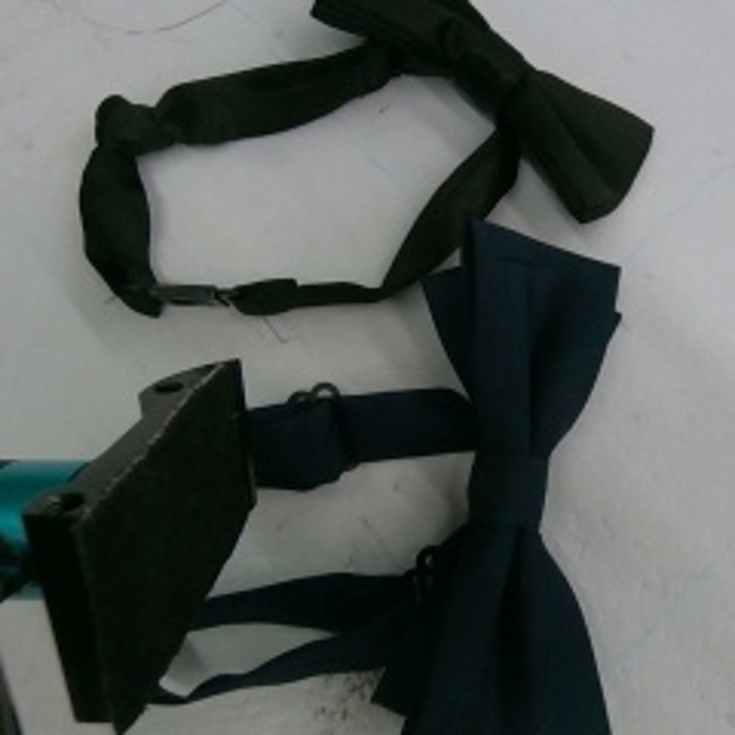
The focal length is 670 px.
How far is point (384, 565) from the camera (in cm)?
15.8
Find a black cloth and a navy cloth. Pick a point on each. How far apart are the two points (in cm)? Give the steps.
Black cloth: pixel (586, 142), depth ≈ 17.3 cm
Navy cloth: pixel (470, 629), depth ≈ 13.7 cm
Gap across the image ≈ 11.7 cm
Depth gap = 17.3 - 13.7 = 3.6 cm
Total distance = sqrt(gap across the image^2 + depth gap^2) = sqrt(11.7^2 + 3.6^2) = 12.2 cm
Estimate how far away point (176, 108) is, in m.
0.169
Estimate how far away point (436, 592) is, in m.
0.142
